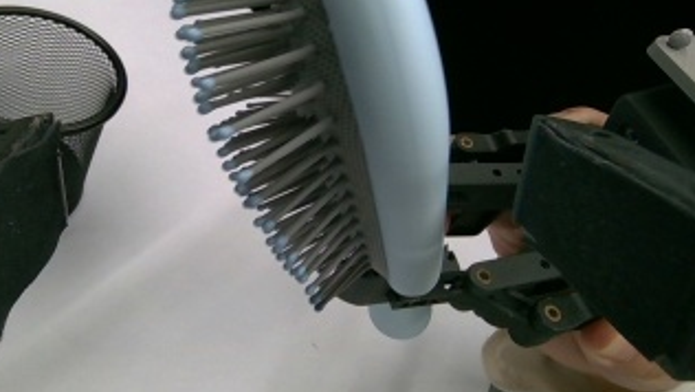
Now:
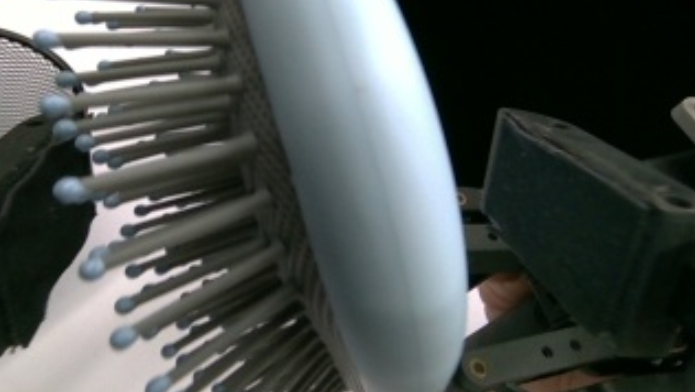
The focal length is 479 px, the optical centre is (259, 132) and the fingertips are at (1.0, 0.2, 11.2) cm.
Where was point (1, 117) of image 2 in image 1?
[44, 95]
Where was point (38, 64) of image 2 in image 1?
[80, 44]
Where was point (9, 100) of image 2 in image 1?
[53, 80]
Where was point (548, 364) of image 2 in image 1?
[545, 273]
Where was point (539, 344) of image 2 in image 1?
[539, 259]
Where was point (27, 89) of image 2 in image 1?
[69, 70]
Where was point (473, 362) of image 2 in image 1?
[480, 271]
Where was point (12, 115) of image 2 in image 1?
[54, 93]
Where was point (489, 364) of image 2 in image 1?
[493, 273]
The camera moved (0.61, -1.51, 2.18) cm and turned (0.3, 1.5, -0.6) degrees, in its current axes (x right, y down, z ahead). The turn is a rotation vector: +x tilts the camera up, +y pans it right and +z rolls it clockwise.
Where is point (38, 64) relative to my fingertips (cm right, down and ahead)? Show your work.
Match in image 1: (80, 44)
Lens distortion: small
Without the rotation = (80, 44) rotated by (-0.3, -1.5, 0.6) degrees = (67, 44)
Shift in x = 67 - 38 = 29 px
Pixels from centre = 67 - 259 = -192 px
Depth = (focal length × move right - pixels from centre × move ahead) / shift = (479 × 0.61 - (-192) × 2.18) / 29 = (292.19 - (-418.56)) / 29 = 710.75 / 29 = 24.5 cm
Right of the camera = (x - centre x) × depth / focal length = (38 - 259) × 24.5 / 479 = -11.3 cm
Down from the camera = (y - centre y) × depth / focal length = (64 - 132) × 24.5 / 479 = -3.5 cm
Offset = (right, down, depth) - fingertips = (-11.3, -3.5, 24.5) - (1.0, 0.2, 11.2) = (-12.3, -3.7, 13.3) cm
Between the fingers? no
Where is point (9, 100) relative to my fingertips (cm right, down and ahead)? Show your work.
Match in image 1: (53, 80)
Lens distortion: small
Without the rotation = (53, 80) rotated by (-0.3, -1.5, 0.6) degrees = (39, 80)
Shift in x = 39 - 9 = 30 px
Pixels from centre = 39 - 259 = -220 px
Depth = (focal length × move right - pixels from centre × move ahead) / shift = (479 × 0.61 - (-220) × 2.18) / 30 = (292.19 - (-479.6)) / 30 = 771.79 / 30 = 25.7 cm
Right of the camera = (x - centre x) × depth / focal length = (9 - 259) × 25.7 / 479 = -13.4 cm
Down from the camera = (y - centre y) × depth / focal length = (100 - 132) × 25.7 / 479 = -1.7 cm
Offset = (right, down, depth) - fingertips = (-13.4, -1.7, 25.7) - (1.0, 0.2, 11.2) = (-14.4, -1.9, 14.5) cm
Between the fingers? no
